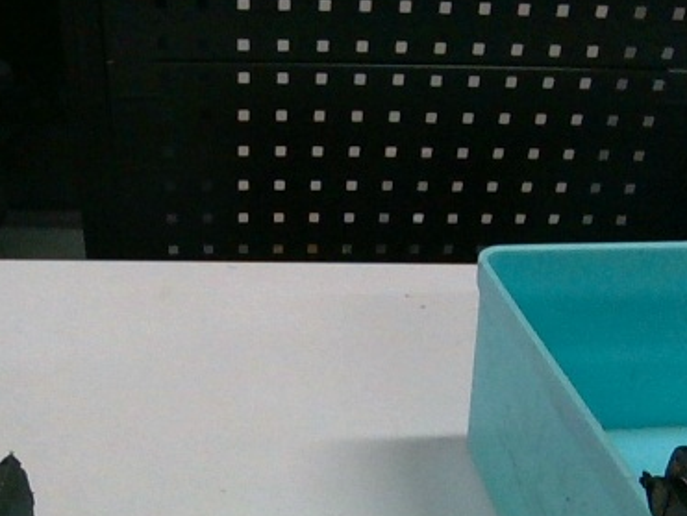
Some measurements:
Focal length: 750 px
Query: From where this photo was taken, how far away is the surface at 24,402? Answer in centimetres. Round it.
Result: Relative to the camera, the surface at 24,402 sits at a depth of 40 cm.
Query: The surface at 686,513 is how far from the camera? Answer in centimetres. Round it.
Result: The z-distance from the camera to the surface at 686,513 is 9 cm.
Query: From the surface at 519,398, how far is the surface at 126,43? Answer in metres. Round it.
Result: distance from the surface at 519,398 to the surface at 126,43 is roughly 0.54 m
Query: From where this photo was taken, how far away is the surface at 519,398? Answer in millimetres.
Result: The surface at 519,398 is at a depth of 305 mm.
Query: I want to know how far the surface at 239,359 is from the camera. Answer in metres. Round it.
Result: Measured from the camera, the surface at 239,359 is 0.49 m away.
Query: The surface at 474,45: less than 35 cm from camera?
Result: no
